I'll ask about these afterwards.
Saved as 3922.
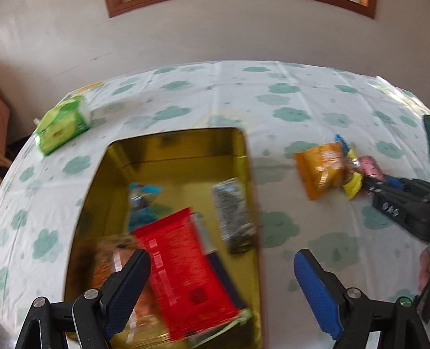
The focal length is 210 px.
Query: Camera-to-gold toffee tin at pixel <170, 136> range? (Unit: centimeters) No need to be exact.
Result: Around 24 centimeters.
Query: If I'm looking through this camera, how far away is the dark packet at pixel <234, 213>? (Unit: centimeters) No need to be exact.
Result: The depth is 18 centimeters.
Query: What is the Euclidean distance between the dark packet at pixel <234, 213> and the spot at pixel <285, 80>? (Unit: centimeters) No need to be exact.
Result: Close to 37 centimeters.
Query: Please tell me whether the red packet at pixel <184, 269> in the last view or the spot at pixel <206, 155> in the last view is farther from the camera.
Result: The spot at pixel <206, 155> in the last view.
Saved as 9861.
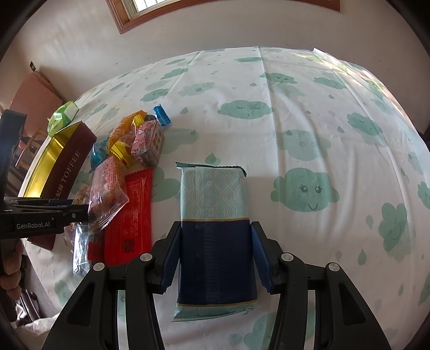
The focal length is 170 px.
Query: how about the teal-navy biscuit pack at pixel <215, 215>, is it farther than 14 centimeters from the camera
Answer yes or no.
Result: no
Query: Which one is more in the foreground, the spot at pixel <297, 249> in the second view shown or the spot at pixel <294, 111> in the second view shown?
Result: Pretty sure it's the spot at pixel <297, 249> in the second view shown.
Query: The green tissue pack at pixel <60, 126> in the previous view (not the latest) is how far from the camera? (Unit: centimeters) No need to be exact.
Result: I'd say 33 centimeters.
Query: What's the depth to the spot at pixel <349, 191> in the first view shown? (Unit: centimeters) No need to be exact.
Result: The spot at pixel <349, 191> in the first view shown sits about 21 centimeters away.
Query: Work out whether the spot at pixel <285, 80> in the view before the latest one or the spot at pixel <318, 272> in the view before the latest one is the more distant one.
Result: The farther one is the spot at pixel <285, 80> in the view before the latest one.
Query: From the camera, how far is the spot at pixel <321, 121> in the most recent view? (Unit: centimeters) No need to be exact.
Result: Close to 17 centimeters.
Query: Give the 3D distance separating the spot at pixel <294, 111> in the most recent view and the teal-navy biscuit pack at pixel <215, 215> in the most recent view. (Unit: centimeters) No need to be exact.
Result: I get 17 centimeters.
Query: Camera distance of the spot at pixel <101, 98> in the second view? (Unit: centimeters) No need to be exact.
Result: I'd say 38 centimeters.
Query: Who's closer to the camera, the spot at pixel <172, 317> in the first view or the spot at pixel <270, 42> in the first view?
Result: The nearer one is the spot at pixel <172, 317> in the first view.
